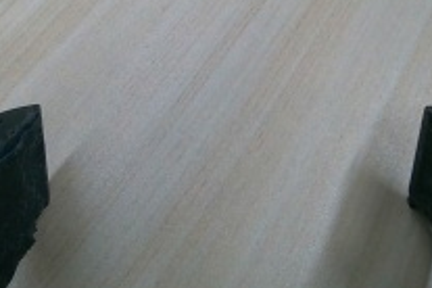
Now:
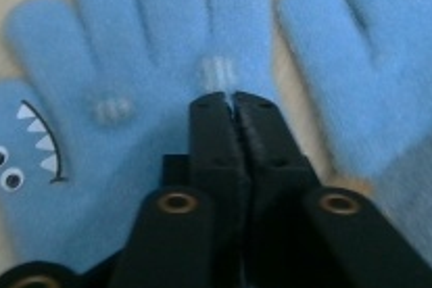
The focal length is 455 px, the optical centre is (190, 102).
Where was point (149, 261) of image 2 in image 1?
on the gripper
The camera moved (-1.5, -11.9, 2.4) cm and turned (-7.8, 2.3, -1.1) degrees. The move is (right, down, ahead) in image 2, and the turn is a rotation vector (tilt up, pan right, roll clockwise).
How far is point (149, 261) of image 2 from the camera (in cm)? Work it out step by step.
In image 1: it moves with the camera, so can't triangulate
Depth ≈ 5.8 cm
